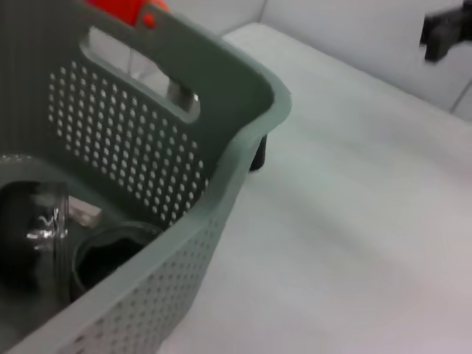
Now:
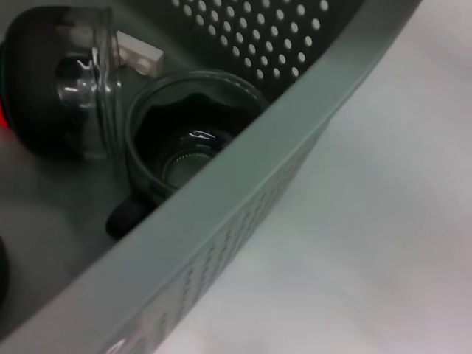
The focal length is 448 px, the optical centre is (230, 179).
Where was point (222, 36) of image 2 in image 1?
[144, 199]
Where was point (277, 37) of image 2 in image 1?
[180, 201]
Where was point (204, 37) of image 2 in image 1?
[132, 199]
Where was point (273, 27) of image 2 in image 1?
[177, 194]
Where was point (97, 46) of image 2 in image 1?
[57, 207]
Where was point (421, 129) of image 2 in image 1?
[290, 262]
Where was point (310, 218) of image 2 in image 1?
[208, 330]
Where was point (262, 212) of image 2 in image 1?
[166, 317]
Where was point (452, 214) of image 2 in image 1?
[312, 324]
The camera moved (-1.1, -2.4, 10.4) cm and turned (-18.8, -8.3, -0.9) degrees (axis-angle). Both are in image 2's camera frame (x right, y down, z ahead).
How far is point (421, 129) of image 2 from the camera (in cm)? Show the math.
Same point in image 1: (290, 262)
Lens distortion: small
Corrected for the turn = (290, 262) rotated by (18.8, 8.3, 0.9) degrees = (358, 115)
Shift in x = 358 - 421 = -63 px
Pixels from centre = 358 - 230 = 128 px
Depth = (focal length * move right - pixels from centre * move ahead) / shift = (448 * (-1.1) - 128 * 10.4) / (-63) = (-492.8 - 1331.2) / (-63) = -1824 / (-63) = 29.0 cm
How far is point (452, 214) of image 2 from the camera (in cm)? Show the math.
Same point in image 1: (312, 324)
Lens distortion: small
Corrected for the turn = (312, 324) rotated by (18.8, 8.3, 0.9) degrees = (375, 176)
Shift in x = 375 - 452 = -77 px
Pixels from centre = 375 - 230 = 145 px
Depth = (focal length * move right - pixels from centre * move ahead) / shift = (448 * (-1.1) - 145 * 10.4) / (-77) = (-492.8 - 1508) / (-77) = -2000.8 / (-77) = 26.0 cm
